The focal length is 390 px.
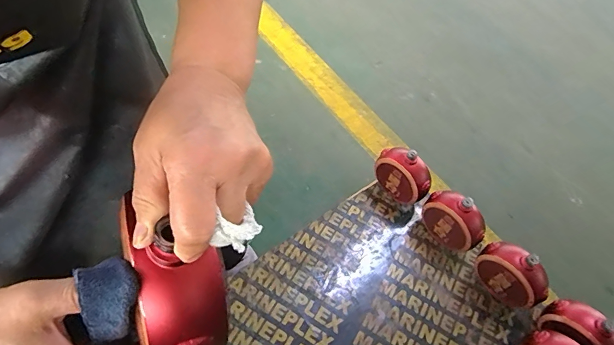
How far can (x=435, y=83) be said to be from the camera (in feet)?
4.690

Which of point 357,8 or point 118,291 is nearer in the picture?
point 118,291

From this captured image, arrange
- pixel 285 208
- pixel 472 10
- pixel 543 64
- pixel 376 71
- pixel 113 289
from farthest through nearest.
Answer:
pixel 472 10
pixel 543 64
pixel 376 71
pixel 285 208
pixel 113 289

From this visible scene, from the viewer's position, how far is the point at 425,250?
0.918 m

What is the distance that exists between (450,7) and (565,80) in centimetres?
57.4

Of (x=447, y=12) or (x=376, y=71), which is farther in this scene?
(x=447, y=12)

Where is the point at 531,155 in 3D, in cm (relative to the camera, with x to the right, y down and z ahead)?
(75.9, -5.8, 132.4)

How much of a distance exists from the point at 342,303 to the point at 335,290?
31mm

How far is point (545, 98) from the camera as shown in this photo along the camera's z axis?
149.9cm

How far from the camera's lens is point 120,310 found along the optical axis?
0.758ft

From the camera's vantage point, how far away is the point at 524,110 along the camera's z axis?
4.710 feet

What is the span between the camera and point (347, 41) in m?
1.508

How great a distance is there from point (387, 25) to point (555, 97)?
70.6cm

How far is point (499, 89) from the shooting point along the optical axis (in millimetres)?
1494

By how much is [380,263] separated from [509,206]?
0.564 meters

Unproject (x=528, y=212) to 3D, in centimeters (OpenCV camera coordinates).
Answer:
(67.6, 12.3, 119.4)

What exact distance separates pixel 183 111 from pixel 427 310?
0.779 m

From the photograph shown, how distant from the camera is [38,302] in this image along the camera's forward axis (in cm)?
22.0

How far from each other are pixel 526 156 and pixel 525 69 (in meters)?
0.459

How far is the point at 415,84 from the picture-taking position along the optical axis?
1.410 m

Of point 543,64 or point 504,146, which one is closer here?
point 504,146

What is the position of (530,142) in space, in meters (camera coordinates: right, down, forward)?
(0.779, -0.106, 1.366)

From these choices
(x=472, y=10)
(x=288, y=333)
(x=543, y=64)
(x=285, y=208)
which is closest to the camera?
(x=288, y=333)
